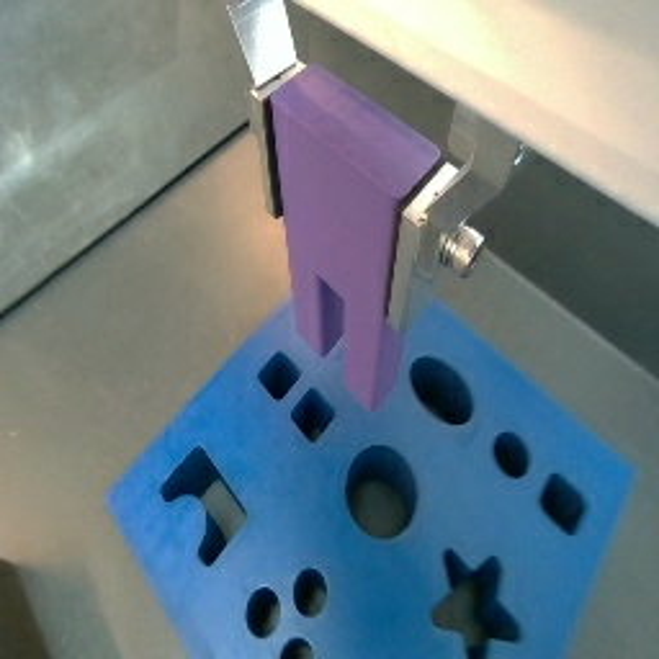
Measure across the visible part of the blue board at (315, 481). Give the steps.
True size ≈ 30.7 cm
Opposite edges: (122, 481), (629, 481)
Apparent size = 629 - 122 = 507 px
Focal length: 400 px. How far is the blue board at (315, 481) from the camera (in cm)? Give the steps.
Depth = focal length × true size / apparent size = 400 × 30.7 / 507 = 24.2 cm
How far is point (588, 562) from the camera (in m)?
0.218
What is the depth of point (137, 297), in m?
0.376
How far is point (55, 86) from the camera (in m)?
0.390
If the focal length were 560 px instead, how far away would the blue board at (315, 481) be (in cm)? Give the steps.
Depth = focal length × true size / apparent size = 560 × 30.7 / 507 = 33.9 cm
